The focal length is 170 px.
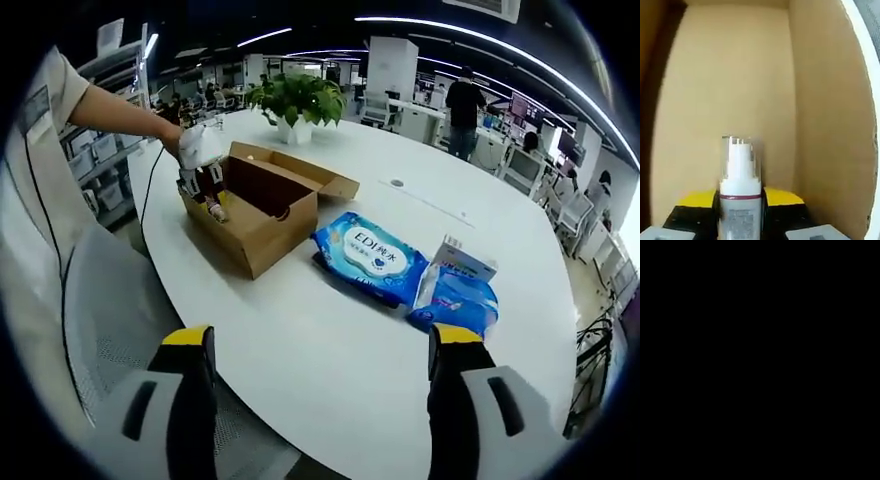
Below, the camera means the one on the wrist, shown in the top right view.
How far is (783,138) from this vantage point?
13.6 centimetres

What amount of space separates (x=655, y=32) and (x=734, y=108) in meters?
0.12

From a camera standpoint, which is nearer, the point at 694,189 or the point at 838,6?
the point at 838,6

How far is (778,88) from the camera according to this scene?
0.473 feet

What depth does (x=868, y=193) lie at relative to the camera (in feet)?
0.16

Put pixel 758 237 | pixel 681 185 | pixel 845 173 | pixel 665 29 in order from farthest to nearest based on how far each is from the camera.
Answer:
pixel 665 29 → pixel 681 185 → pixel 758 237 → pixel 845 173

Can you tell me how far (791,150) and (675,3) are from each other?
21.0 cm

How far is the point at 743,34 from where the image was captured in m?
0.15

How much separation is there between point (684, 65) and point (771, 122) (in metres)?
0.10

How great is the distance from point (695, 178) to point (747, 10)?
18.3 centimetres

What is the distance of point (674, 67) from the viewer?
0.14m

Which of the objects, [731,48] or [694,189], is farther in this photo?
[731,48]

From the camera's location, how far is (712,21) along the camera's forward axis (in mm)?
151

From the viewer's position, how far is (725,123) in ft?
0.43

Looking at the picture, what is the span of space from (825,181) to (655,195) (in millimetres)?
131

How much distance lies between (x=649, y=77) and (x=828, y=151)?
0.530 feet

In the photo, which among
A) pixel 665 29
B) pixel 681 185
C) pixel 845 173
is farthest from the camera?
pixel 665 29

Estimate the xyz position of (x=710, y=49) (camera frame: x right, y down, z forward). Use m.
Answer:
(-0.046, -0.068, 0.143)

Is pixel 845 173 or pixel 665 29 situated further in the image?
pixel 665 29

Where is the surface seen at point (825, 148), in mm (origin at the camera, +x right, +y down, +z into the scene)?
(38, 16, 90)

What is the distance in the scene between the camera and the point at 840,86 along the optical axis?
76 mm

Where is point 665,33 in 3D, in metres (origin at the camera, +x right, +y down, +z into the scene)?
(-0.101, -0.096, 0.141)

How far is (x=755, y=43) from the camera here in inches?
5.95
